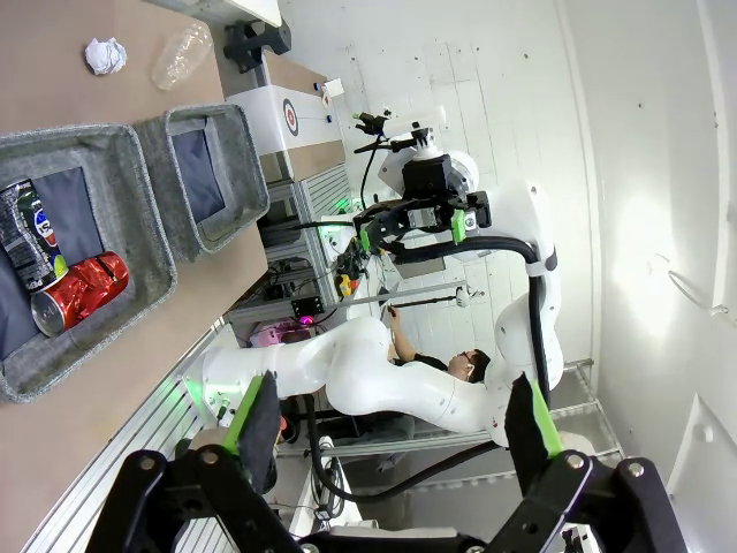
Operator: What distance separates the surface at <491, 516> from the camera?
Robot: Approx. 2.61 metres.
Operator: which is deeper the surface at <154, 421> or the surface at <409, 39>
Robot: The surface at <409, 39>.
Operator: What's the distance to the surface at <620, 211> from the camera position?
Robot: Approx. 2.72 metres.
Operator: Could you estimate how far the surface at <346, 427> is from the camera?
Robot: Approx. 2.67 metres.
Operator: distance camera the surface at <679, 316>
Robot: Approx. 2.10 metres.
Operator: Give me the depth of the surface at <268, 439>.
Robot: Approx. 0.13 metres.
